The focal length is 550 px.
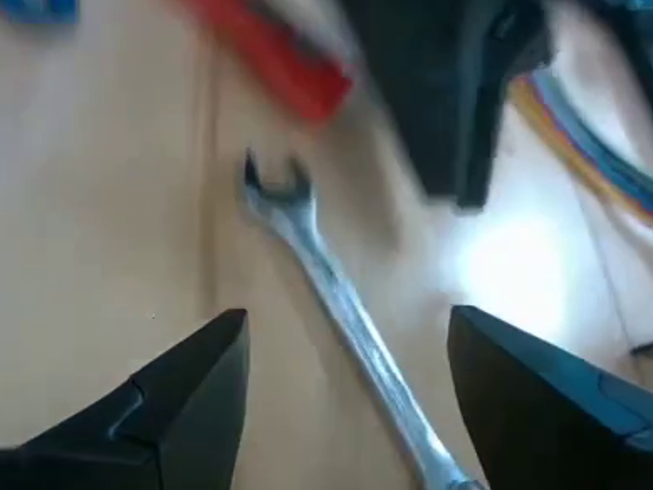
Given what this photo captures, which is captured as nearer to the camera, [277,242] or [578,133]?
[277,242]

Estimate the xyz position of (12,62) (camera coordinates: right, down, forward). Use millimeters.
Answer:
(-95, -55, 160)

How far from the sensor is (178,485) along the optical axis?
0.219ft

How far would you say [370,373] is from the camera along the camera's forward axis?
0.178 metres

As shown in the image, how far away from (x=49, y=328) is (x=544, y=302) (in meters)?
0.203

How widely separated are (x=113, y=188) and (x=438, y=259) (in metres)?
0.128

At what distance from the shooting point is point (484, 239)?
246mm

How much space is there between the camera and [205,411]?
3.02 inches

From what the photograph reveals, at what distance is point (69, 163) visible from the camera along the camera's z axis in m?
0.155

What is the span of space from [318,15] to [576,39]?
271 mm

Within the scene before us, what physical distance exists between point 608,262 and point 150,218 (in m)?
0.244

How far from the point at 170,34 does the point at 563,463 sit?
190 mm

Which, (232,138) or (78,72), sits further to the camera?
(232,138)

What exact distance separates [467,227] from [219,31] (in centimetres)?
13.3

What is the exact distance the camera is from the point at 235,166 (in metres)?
0.188

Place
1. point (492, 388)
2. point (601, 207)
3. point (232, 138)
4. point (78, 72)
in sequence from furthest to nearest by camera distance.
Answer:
point (601, 207) > point (232, 138) > point (78, 72) > point (492, 388)

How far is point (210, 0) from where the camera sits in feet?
0.674

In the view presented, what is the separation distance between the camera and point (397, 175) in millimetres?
234

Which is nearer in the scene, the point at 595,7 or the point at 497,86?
the point at 497,86

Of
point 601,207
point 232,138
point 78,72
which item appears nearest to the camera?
point 78,72

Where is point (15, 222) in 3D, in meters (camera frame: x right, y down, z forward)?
(-0.081, -0.006, 0.140)

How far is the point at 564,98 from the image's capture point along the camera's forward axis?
1.158 feet

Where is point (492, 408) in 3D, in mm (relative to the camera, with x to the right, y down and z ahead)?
(26, 26, 87)
